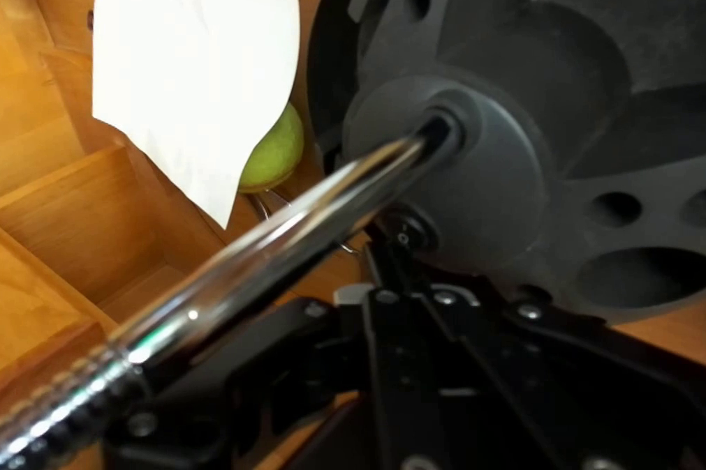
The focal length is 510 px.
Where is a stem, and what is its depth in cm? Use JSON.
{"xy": [272, 247], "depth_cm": 10.1}
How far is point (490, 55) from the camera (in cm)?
14.1
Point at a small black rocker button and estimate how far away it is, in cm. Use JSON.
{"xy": [409, 233], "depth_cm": 16.7}
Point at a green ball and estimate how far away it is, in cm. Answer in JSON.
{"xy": [276, 152], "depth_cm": 28.6}
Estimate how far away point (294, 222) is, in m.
0.106
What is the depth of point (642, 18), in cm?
15.4
